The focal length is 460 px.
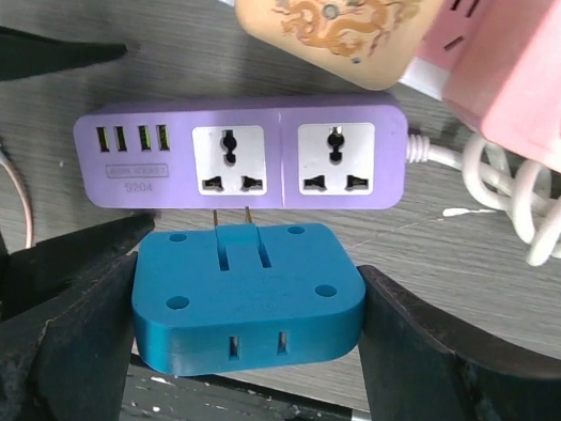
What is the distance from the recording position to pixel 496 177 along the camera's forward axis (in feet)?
0.704

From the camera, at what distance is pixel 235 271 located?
132 mm

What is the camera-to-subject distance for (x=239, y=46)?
8.99 inches

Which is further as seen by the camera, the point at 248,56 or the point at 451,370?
the point at 248,56

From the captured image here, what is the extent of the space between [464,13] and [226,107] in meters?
0.106

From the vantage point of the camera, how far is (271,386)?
1.014ft

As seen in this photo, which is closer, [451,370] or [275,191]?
[451,370]

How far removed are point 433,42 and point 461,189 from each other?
0.276ft

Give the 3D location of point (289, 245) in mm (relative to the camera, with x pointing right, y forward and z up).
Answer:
(2, 146, -11)

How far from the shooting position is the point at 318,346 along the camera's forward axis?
0.122 meters

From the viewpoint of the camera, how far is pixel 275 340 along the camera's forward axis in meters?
0.118

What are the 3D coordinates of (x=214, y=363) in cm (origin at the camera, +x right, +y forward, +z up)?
(-1.7, 11.7, -3.9)

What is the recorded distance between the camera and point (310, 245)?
146 mm

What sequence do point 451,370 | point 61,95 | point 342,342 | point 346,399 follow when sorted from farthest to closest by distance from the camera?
1. point 346,399
2. point 61,95
3. point 342,342
4. point 451,370

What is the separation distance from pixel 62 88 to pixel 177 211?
9.2 centimetres

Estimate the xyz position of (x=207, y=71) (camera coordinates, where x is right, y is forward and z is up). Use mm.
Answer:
(-37, 235, 71)

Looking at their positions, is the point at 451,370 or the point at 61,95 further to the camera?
the point at 61,95

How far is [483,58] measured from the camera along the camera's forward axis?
0.536 ft

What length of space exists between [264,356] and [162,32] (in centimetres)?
17.7

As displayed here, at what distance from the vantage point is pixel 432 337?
0.285 ft

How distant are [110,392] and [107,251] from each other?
0.417ft

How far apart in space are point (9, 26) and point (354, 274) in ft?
0.741

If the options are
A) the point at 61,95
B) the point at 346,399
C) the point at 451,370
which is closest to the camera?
the point at 451,370
